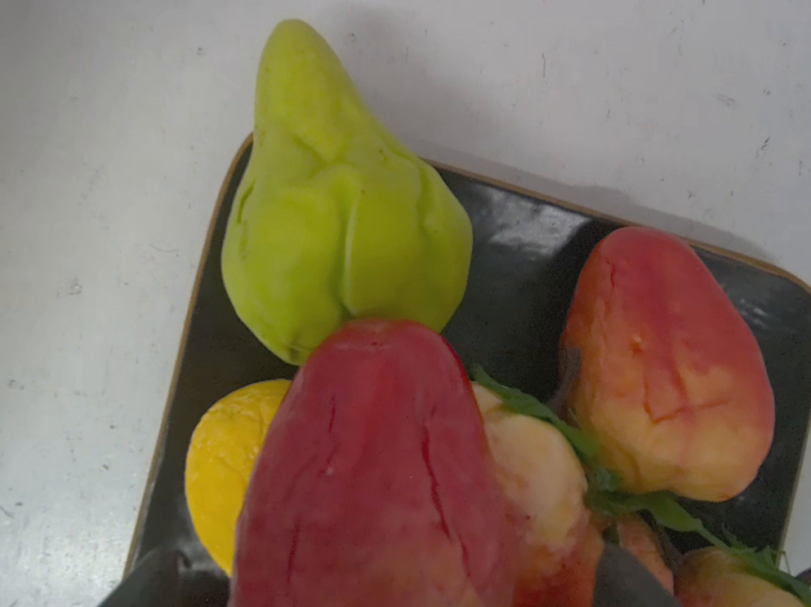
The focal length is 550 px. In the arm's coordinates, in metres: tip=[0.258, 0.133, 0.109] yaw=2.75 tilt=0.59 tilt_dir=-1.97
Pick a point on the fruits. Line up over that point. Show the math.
Fruits: pixel (664, 370)
Going straight down, the gripper lands at: (361, 576)
Error right in the picture: about 0.083 m
Error up in the picture: about 0.030 m
Picture right, in the arm's axes = (cos(yaw), sin(yaw)) = (cos(2.75), sin(2.75)) = (-0.924, 0.382)
Picture up, in the arm's axes = (-sin(yaw), cos(yaw)) = (-0.382, -0.924)
Move = error right * picture right + error up * picture up = 0.083 * (-0.924, 0.382) + 0.030 * (-0.382, -0.924) = (-0.088, 0.004) m
Target = tip + move = (0.258, 0.133) + (-0.088, 0.004) = (0.170, 0.137) m
Distance to move = sqrt((-0.088)^2 + 0.004^2) = 0.088 m
Lined up before moving (within 0.02 m)? 0.088 >= 0.02, so no
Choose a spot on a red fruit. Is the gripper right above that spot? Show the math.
Red fruit: pixel (371, 524)
Going straight down, the gripper lands at: (361, 576)
Error right in the picture: about 0.001 m
Error up in the picture: about 0.010 m
Picture right, in the arm's axes = (cos(yaw), sin(yaw)) = (cos(2.75), sin(2.75)) = (-0.924, 0.382)
Picture up, in the arm's axes = (-sin(yaw), cos(yaw)) = (-0.382, -0.924)
Move = error right * picture right + error up * picture up = 0.001 * (-0.924, 0.382) + 0.010 * (-0.382, -0.924) = (-0.005, -0.009) m
Target = tip + move = (0.258, 0.133) + (-0.005, -0.009) = (0.253, 0.124) m
Distance to move = sqrt((-0.005)^2 + (-0.009)^2) = 0.010 m
Lined up (within 0.02 m)? 0.010 < 0.02, so yes
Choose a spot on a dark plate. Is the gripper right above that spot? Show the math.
Dark plate: pixel (519, 261)
Going straight down, the gripper lands at: (361, 576)
Error right in the picture: about 0.057 m
Error up in the picture: about 0.060 m
Picture right, in the arm's axes = (cos(yaw), sin(yaw)) = (cos(2.75), sin(2.75)) = (-0.924, 0.382)
Picture up, in the arm's axes = (-sin(yaw), cos(yaw)) = (-0.382, -0.924)
Move = error right * picture right + error up * picture up = 0.057 * (-0.924, 0.382) + 0.060 * (-0.382, -0.924) = (-0.076, -0.034) m
Target = tip + move = (0.258, 0.133) + (-0.076, -0.034) = (0.182, 0.099) m
Distance to move = sqrt((-0.076)^2 + (-0.034)^2) = 0.083 m
Lined up (within 0.02 m)? 0.083 >= 0.02, so no
